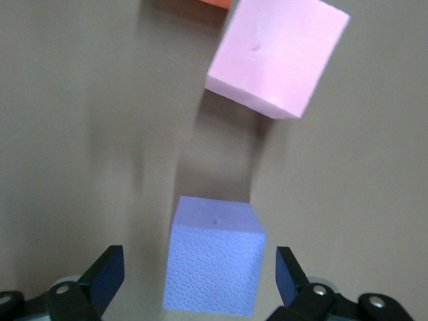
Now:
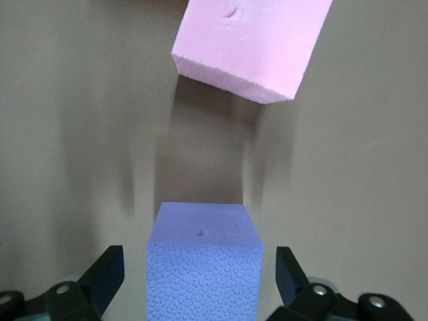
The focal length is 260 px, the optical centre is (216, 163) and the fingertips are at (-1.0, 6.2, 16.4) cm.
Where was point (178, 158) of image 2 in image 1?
[198, 159]
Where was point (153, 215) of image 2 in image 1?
[172, 206]
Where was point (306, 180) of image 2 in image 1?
[306, 187]
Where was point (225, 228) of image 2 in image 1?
[235, 219]
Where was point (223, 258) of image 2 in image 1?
[233, 243]
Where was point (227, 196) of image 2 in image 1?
[236, 195]
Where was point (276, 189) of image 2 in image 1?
[279, 192]
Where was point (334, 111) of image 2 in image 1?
[333, 129]
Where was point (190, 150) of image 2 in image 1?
[208, 153]
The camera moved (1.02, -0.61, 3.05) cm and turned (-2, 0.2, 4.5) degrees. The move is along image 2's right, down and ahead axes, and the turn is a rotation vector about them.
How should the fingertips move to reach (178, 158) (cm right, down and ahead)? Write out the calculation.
Same point in image 1: (198, 159)
Lens distortion: small
Without the rotation = (198, 159) rotated by (2, -0.2, -4.5) degrees = (196, 151)
Disparity in x = 196 - 178 = 18 px
Pixels from centre = 196 - 216 = -20 px
Depth = (focal length * move right - pixels from centre * move ahead) / disparity = (260 * 1.02 - (-20) * 3.05) / 18 = (265.2 - (-61)) / 18 = 326.2 / 18 = 18.1 cm
Right of the camera = (x - centre x) * depth / focal length = (178 - 216) * 18.1 / 260 = -2.6 cm
Down from the camera = (y - centre y) * depth / focal length = (158 - 163) * 18.1 / 260 = -0.3 cm
Offset = (right, down, depth) - fingertips = (-2.6, -0.3, 18.1) - (-1.0, 6.2, 16.4) = (-1.6, -6.5, 1.7) cm
Between the fingers? no
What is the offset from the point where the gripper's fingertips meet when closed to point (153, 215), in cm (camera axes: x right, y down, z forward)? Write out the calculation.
Same point in image 1: (172, 206)
Lens distortion: small
Without the rotation = (172, 206) rotated by (2, -0.2, -4.5) degrees = (174, 200)
Disparity in x = 174 - 153 = 21 px
Pixels from centre = 174 - 216 = -42 px
Depth = (focal length * move right - pixels from centre * move ahead) / disparity = (260 * 1.02 - (-42) * 3.05) / 21 = (265.2 - (-128.1)) / 21 = 393.3 / 21 = 18.7 cm
Right of the camera = (x - centre x) * depth / focal length = (153 - 216) * 18.7 / 260 = -4.5 cm
Down from the camera = (y - centre y) * depth / focal length = (215 - 163) * 18.7 / 260 = 3.7 cm
Offset = (right, down, depth) - fingertips = (-4.5, 3.7, 18.7) - (-1.0, 6.2, 16.4) = (-3.5, -2.5, 2.3) cm
Between the fingers? no
